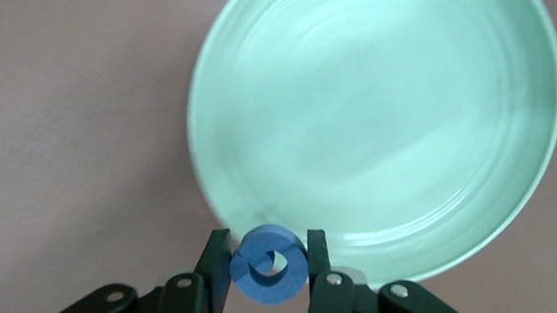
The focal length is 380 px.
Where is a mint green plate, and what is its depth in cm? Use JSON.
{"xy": [377, 97], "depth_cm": 21.4}
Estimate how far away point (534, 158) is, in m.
0.210
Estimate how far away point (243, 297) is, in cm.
24.2
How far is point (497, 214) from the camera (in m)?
0.218
